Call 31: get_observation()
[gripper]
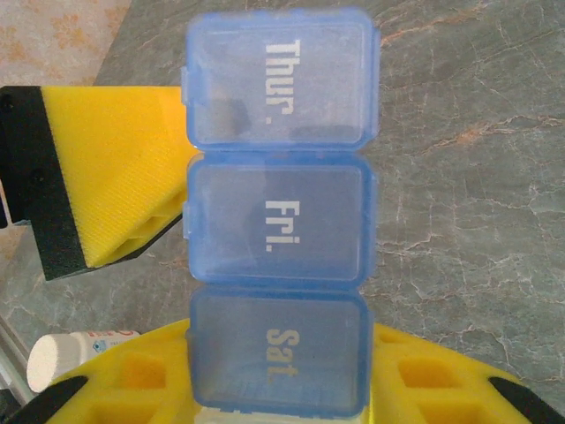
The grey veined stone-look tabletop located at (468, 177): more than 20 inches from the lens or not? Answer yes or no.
No
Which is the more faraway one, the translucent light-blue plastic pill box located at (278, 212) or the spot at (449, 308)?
The spot at (449, 308)
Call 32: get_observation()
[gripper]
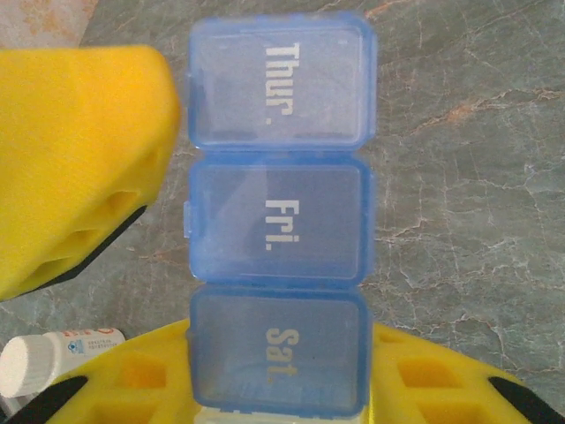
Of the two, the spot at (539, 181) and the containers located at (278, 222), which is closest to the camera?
The containers located at (278, 222)
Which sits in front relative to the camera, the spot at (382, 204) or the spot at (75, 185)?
The spot at (75, 185)
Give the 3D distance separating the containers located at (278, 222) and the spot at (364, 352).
1.3 inches
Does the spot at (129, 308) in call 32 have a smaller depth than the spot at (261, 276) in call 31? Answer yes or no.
No
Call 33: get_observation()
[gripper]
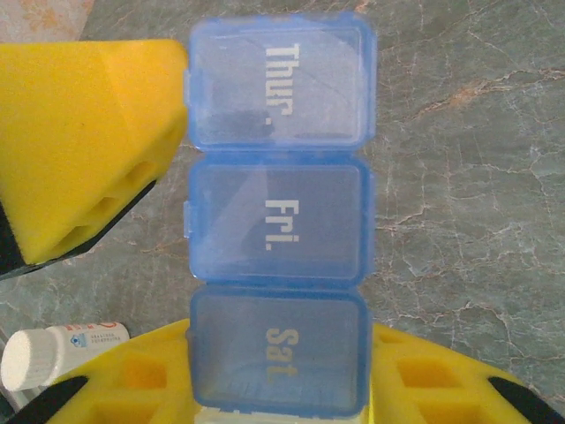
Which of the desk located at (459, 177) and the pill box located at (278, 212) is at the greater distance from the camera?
The desk
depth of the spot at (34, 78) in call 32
2.6 inches
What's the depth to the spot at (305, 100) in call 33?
2.8 inches
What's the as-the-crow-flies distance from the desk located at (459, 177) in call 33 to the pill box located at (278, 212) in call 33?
6.6 inches
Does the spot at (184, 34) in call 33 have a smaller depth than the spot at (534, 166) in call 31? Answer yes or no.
No
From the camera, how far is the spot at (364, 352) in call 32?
2.8 inches
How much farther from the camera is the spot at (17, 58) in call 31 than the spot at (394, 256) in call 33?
12.0 inches
